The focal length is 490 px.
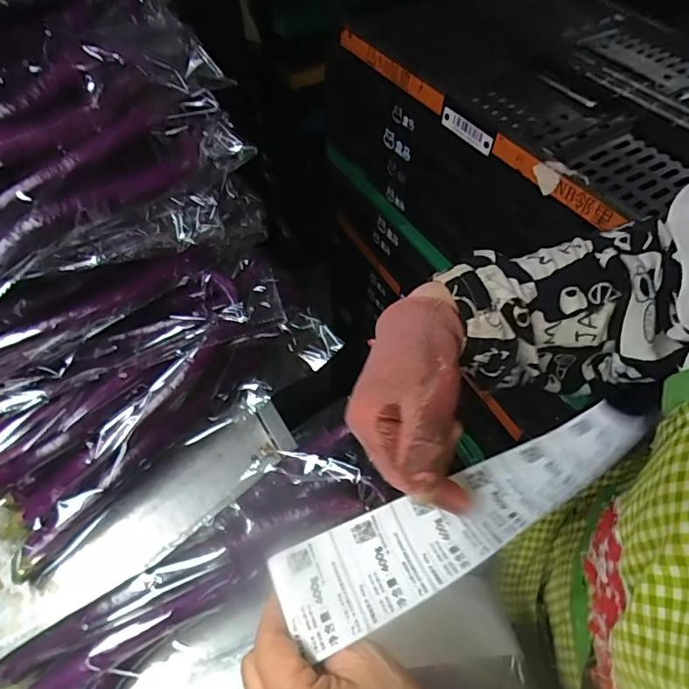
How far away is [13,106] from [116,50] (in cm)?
9.5

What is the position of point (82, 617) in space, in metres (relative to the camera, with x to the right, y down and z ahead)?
(-0.212, 0.221, 0.400)

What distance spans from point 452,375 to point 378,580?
0.128m

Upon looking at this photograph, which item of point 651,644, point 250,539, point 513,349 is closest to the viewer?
point 651,644

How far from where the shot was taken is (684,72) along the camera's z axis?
600 mm

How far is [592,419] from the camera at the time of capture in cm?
34.5

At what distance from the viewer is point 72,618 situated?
40.0 centimetres

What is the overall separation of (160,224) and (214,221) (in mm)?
51

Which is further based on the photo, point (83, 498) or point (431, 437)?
point (83, 498)

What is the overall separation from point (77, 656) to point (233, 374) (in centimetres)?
28.4

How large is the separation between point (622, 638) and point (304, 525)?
0.841 feet

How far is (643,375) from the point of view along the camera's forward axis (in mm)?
363

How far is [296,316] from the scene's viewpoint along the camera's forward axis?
1.953 feet

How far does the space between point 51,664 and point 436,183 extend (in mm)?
612

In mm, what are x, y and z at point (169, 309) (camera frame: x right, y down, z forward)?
(-190, -37, 535)

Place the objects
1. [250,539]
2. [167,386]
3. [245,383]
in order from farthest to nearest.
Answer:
[245,383], [167,386], [250,539]

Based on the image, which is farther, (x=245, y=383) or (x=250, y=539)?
(x=245, y=383)

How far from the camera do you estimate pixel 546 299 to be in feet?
1.101

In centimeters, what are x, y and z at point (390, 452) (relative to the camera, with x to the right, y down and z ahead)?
(2.7, 6.3, 29.0)

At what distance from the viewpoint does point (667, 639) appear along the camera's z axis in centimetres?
22.2

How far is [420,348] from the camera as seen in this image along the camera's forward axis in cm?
29.6

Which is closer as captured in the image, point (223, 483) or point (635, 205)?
point (635, 205)

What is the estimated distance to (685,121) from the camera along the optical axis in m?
0.523
